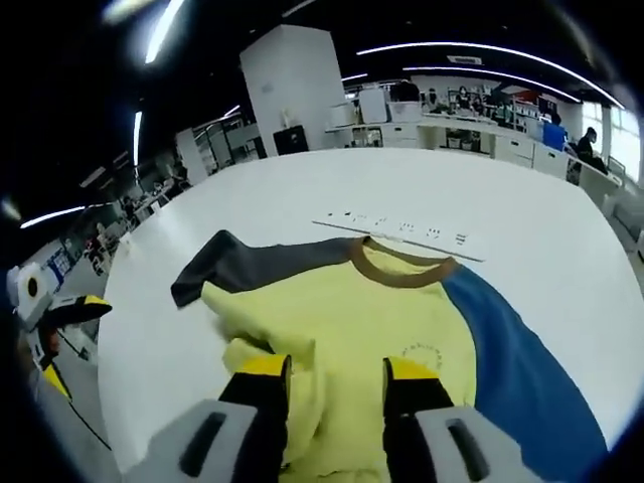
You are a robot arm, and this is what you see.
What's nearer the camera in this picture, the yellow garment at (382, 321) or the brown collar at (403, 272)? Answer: The yellow garment.
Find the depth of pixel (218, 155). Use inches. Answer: 184.0 in.
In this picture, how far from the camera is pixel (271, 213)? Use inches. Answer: 18.1 in.
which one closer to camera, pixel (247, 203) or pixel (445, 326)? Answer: Pixel (445, 326).
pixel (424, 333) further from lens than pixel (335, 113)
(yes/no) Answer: No.
